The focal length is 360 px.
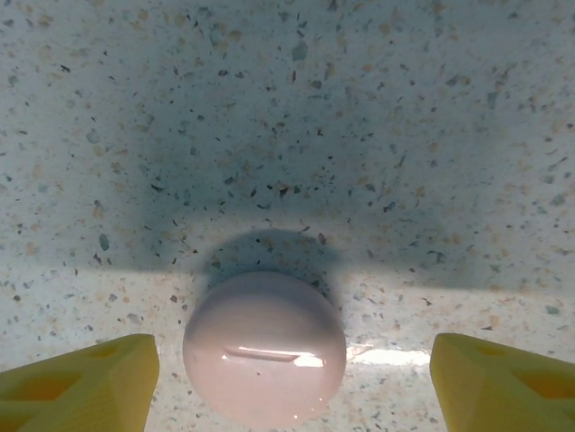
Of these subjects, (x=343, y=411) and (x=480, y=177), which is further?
(x=343, y=411)

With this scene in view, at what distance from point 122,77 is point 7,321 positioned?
0.319ft

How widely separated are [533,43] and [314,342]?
10.0cm

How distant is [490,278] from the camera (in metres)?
0.109

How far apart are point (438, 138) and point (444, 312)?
5.5 cm

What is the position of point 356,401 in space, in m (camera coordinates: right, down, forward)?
(0.024, 0.065, 0.122)

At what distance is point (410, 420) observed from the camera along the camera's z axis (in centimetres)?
12.2

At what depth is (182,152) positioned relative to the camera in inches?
4.24

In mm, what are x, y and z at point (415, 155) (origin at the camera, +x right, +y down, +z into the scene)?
(37, -18, 102)

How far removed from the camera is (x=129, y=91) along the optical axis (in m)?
0.105

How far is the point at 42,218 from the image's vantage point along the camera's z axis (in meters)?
0.116

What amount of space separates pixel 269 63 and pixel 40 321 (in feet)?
0.390

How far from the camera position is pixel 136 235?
11.5 centimetres

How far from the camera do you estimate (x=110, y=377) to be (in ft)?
0.232

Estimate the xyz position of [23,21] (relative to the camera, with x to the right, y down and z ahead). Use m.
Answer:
(-0.077, -0.056, 0.103)

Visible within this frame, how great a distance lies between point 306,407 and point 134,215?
79mm

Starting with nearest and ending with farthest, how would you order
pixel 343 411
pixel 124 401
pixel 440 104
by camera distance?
pixel 124 401 < pixel 440 104 < pixel 343 411

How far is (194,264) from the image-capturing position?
11.5 centimetres

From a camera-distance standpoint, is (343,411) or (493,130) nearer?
(493,130)

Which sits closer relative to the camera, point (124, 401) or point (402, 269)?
point (124, 401)

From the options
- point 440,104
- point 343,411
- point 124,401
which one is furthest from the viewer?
point 343,411

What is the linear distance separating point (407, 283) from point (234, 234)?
0.057m

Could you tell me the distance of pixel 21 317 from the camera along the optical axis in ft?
0.412
